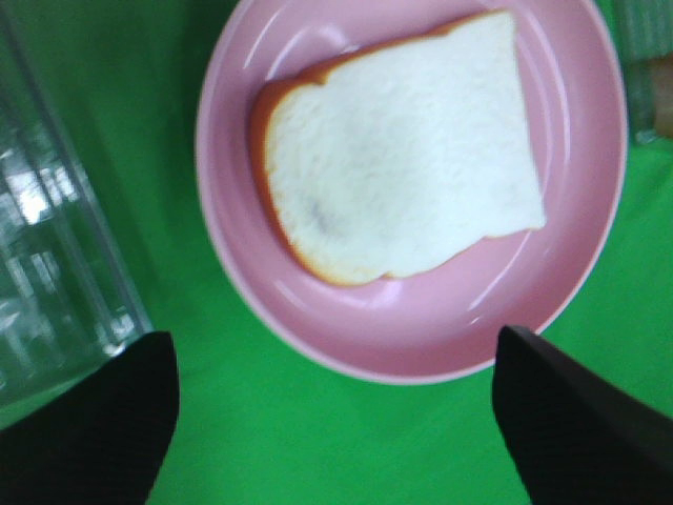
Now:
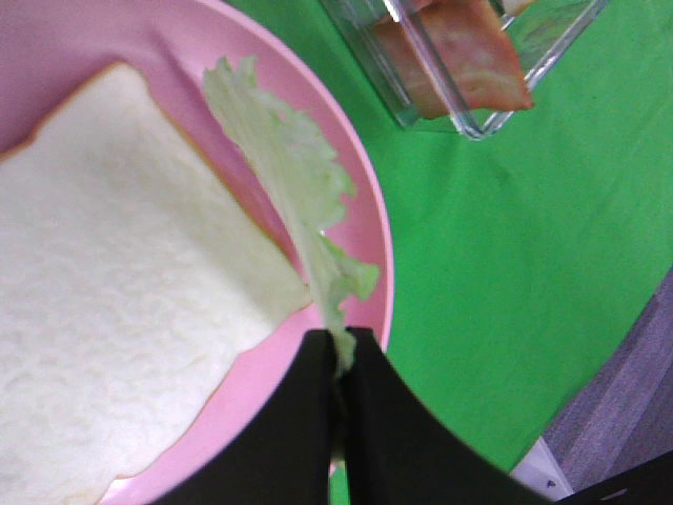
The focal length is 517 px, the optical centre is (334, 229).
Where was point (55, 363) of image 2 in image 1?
[397, 176]
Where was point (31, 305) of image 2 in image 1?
[406, 132]
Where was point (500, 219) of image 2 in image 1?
out of view
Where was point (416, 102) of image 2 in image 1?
[662, 124]
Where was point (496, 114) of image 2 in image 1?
out of view
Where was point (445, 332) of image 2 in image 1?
[600, 320]
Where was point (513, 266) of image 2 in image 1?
[672, 298]
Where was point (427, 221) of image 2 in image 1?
[625, 224]
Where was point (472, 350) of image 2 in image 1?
[613, 348]
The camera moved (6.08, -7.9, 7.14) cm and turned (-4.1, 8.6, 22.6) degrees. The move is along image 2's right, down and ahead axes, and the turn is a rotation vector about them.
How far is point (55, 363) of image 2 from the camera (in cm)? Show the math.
Match in image 1: (397, 176)
Lens distortion: small
Without the rotation = (397, 176) rotated by (4.1, -8.6, -22.6) degrees = (289, 134)
Parallax in x = 289 − 55 = 234 px
Pixels from centre = 289 − 334 = -45 px
Depth = (focal length × move right − pixels from centre × move ahead) ÷ parallax = (517 × 6.08 − (-45) × 7.14) ÷ 234 = (3143.36 − (-321.3)) ÷ 234 = 3464.66 ÷ 234 = 14.8 cm
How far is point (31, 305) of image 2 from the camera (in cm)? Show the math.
Match in image 1: (406, 132)
Lens distortion: small
Without the rotation = (406, 132) rotated by (4.1, -8.6, -22.6) degrees = (280, 89)
Parallax in x = 280 − 31 = 249 px
Pixels from centre = 280 − 334 = -54 px
Depth = (focal length × move right − pixels from centre × move ahead) ÷ parallax = (517 × 6.08 − (-54) × 7.14) ÷ 249 = (3143.36 − (-385.56)) ÷ 249 = 3528.92 ÷ 249 = 14.2 cm
